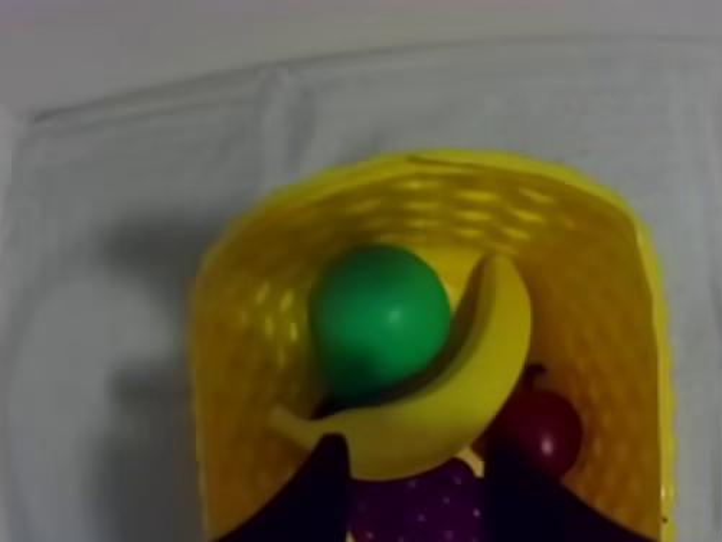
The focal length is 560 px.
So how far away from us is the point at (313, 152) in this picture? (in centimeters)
approx. 36.0 centimeters
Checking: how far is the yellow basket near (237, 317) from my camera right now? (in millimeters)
approx. 250 millimeters
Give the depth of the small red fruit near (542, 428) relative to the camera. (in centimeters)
approx. 25.1 centimeters
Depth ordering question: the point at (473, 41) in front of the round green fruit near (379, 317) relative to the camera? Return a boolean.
false
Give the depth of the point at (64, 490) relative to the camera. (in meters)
approx. 0.353 meters
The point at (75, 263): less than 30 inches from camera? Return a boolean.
true
